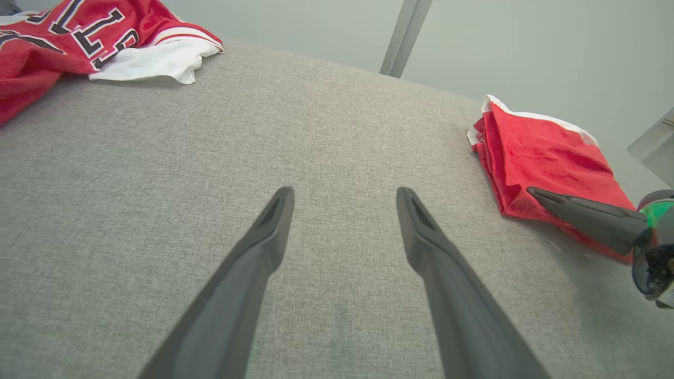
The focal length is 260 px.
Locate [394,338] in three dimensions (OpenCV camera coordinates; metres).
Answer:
(0.033, 0.091, 0.145)

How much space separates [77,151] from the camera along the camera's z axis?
6.62 inches

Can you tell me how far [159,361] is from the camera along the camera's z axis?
0.164ft

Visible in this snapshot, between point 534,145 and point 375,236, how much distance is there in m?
0.197

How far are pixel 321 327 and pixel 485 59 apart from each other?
72.6 cm

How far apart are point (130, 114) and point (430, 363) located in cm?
27.7

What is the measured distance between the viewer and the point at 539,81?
2.151 ft

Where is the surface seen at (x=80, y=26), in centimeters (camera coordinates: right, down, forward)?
(-24.6, -14.9, 22.8)

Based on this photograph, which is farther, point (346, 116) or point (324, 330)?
point (346, 116)

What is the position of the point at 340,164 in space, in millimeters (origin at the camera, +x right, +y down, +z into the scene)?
(3, -14, 219)

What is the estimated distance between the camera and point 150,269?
0.447ft

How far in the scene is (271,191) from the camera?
185 mm

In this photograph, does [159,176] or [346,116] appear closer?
[159,176]

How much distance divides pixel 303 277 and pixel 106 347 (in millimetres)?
99

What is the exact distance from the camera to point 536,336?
0.163 meters

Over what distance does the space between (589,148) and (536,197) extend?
11.4 centimetres

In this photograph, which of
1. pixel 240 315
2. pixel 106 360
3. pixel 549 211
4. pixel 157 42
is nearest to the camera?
pixel 240 315

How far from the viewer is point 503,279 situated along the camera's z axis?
0.184m

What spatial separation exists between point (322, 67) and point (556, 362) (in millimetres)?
369

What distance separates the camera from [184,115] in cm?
21.5

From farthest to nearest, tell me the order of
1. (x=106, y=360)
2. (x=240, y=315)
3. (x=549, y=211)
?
(x=549, y=211), (x=106, y=360), (x=240, y=315)

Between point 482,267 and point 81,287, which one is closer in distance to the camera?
point 81,287

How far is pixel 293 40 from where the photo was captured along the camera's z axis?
0.614 m
